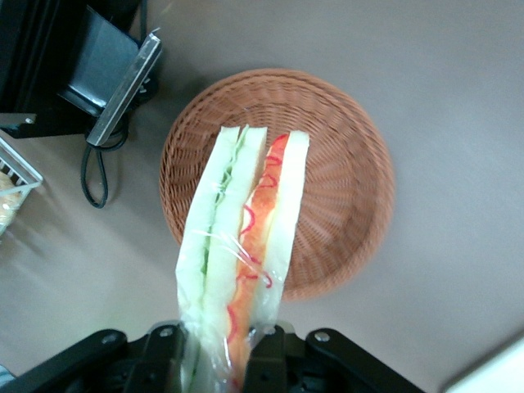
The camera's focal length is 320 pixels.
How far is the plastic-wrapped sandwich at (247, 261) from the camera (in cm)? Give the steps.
Physical size: about 4.7 cm
Edges: (181, 248), (287, 270)
Apparent size = sqrt((287 - 181)^2 + (270 - 248)^2) = 108 px
Depth = focal length * physical size / apparent size = 320 * 4.7 / 108 = 13.9 cm
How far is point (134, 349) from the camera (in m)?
0.11
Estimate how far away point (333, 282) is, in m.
0.40
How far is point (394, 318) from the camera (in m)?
0.46
